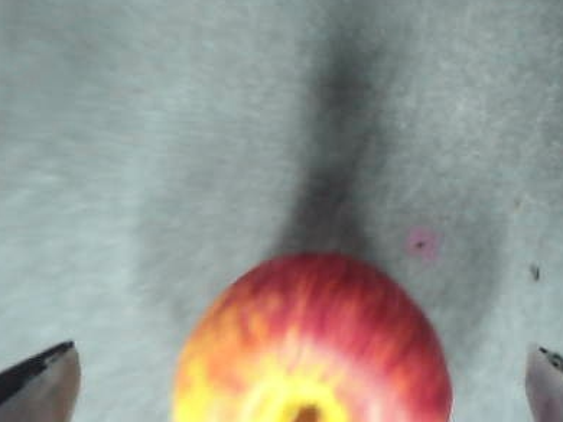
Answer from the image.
Seen from the hand camera, aiming at the apple at x=309, y=396 calls for a shift down.
The z-distance from the camera to the apple at x=309, y=396 is 15cm.
